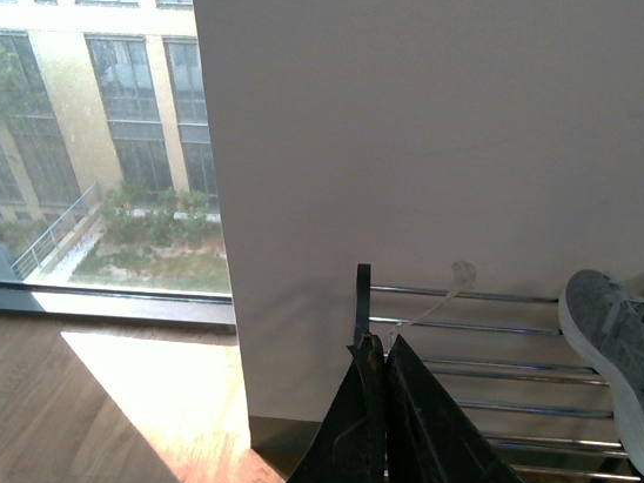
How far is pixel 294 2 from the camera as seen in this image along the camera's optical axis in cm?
44.8

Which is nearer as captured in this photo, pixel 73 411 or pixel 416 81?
pixel 416 81

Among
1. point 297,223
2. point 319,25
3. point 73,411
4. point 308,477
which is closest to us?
point 308,477

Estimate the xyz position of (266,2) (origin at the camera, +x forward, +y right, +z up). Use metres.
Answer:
(0.451, -0.053, 0.228)

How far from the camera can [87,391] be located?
1.06m

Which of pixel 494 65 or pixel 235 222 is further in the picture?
pixel 235 222

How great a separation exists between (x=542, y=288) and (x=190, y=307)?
912 millimetres

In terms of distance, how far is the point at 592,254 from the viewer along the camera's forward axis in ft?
1.74

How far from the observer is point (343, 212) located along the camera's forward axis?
1.859 ft

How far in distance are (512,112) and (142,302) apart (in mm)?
1061

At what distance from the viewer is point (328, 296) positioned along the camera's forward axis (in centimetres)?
63.6

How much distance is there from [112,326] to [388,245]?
0.94 m

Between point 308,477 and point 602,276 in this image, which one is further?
point 602,276

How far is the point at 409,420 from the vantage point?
73 millimetres

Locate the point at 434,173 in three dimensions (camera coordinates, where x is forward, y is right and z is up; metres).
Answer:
(0.526, 0.127, 0.077)

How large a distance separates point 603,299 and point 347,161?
0.32 metres

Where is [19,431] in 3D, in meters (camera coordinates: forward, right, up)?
(0.965, -0.618, -0.389)

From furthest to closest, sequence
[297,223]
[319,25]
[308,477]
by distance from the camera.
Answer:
[297,223], [319,25], [308,477]

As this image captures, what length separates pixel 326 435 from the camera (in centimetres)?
6.8

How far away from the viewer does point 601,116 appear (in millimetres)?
470

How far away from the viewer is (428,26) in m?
0.44

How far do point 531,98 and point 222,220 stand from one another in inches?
15.05

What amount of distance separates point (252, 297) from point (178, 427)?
18.88 inches
